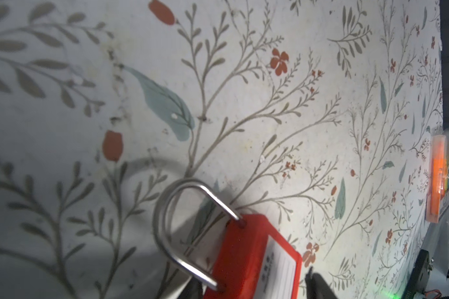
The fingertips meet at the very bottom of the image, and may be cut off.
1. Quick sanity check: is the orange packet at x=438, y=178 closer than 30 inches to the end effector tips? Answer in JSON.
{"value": true}
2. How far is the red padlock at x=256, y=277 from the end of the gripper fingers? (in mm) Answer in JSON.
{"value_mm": 4}
